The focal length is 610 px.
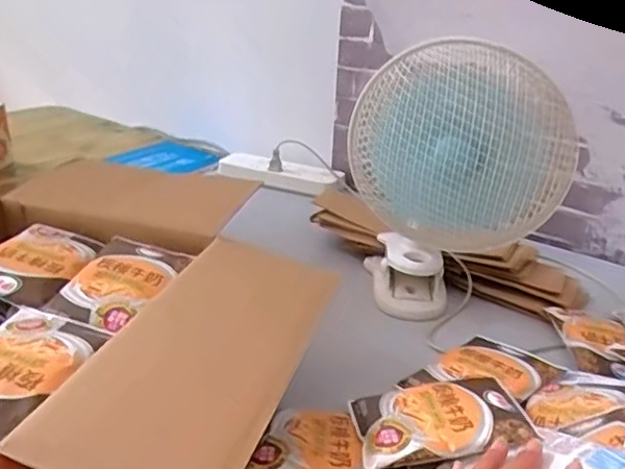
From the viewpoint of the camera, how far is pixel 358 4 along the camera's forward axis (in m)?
0.930

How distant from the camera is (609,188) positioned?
32.64 inches

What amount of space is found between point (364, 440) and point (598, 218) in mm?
552

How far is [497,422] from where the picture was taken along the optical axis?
0.462 metres

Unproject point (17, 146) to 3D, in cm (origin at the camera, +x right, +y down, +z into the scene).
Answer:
(-52.1, -15.5, 108.2)

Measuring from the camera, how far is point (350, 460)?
18.21 inches

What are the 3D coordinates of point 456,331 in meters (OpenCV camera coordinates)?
(0.159, 0.107, 0.674)

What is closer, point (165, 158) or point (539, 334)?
point (539, 334)

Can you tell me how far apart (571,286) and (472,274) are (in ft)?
0.391

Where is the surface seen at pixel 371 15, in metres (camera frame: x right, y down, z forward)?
(0.090, -0.334, 0.932)

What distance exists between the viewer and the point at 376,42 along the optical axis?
0.951 metres

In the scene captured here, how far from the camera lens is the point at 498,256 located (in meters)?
0.726

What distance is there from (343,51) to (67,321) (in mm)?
653

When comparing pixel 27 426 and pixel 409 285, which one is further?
pixel 409 285

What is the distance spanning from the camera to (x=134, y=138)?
1.239 meters

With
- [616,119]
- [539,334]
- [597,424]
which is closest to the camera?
[597,424]

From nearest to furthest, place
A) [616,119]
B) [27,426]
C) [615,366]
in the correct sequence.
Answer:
[27,426]
[615,366]
[616,119]

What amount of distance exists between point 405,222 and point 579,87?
33.1cm

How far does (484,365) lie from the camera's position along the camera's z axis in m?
0.573

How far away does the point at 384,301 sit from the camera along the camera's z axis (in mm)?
709

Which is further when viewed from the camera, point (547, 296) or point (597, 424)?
point (547, 296)

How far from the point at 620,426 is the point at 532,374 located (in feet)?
0.364

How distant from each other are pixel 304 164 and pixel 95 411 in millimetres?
720
